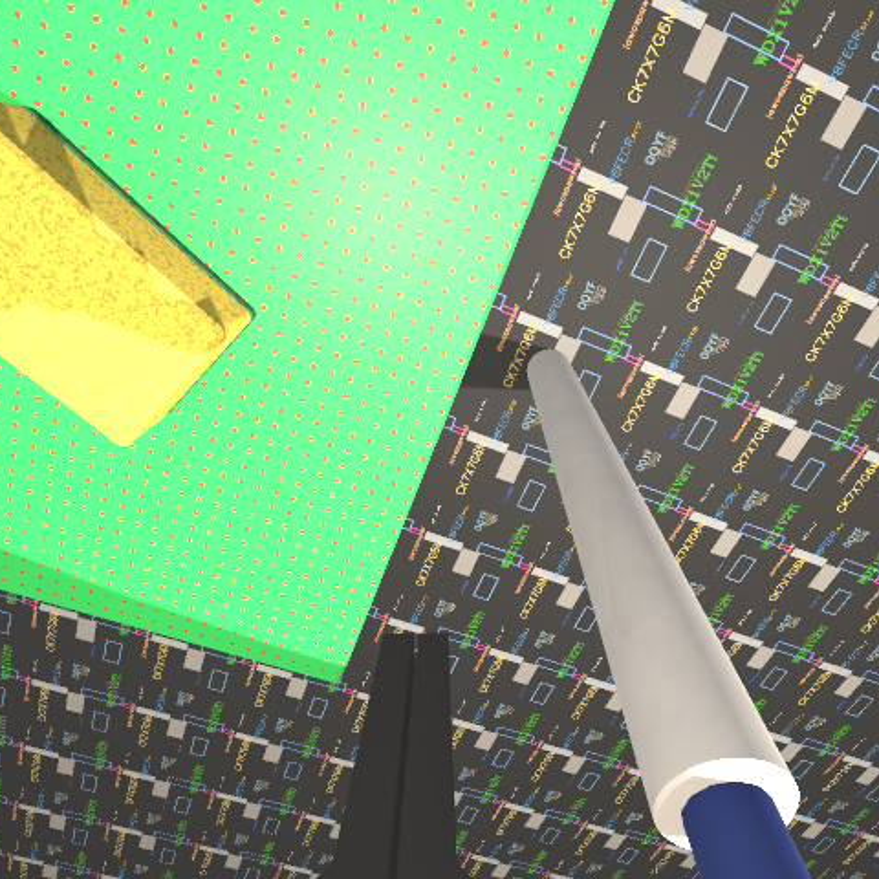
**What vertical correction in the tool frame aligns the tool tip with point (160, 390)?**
up: 1.6 cm

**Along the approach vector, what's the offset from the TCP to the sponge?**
about 12.1 cm

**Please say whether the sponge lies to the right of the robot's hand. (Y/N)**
N

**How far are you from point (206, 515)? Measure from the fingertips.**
about 20.6 cm

